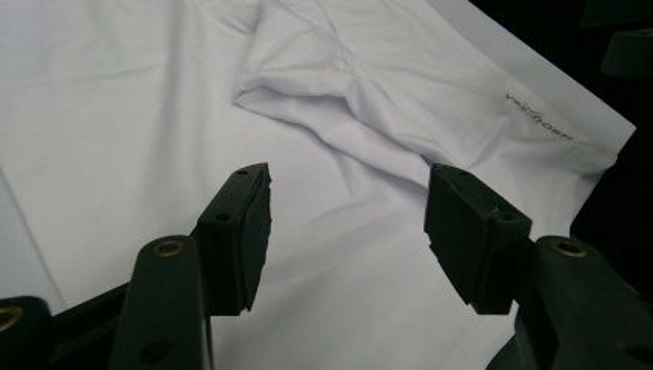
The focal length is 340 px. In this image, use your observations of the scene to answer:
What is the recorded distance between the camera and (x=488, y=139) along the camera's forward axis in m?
0.26

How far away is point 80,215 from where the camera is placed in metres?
0.13

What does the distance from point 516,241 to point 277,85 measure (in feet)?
0.49

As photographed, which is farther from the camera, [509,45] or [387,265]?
[509,45]

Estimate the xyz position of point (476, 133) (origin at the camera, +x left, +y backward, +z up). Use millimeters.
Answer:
(-115, -254, 39)

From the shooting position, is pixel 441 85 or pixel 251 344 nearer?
pixel 251 344

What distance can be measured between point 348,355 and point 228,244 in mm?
94

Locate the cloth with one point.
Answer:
(385, 93)

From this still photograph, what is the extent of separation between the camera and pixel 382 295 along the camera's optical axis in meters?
0.15

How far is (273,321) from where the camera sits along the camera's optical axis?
134mm

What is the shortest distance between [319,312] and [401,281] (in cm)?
4.5

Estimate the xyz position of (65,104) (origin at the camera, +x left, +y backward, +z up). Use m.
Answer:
(0.124, -0.158, 0.039)

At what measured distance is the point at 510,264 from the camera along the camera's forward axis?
0.08 m

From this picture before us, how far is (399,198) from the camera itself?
191 mm

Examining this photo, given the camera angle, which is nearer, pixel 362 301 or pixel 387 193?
pixel 362 301

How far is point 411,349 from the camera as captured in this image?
14.6 centimetres

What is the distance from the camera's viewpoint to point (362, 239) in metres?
0.17

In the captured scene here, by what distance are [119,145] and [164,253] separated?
117mm
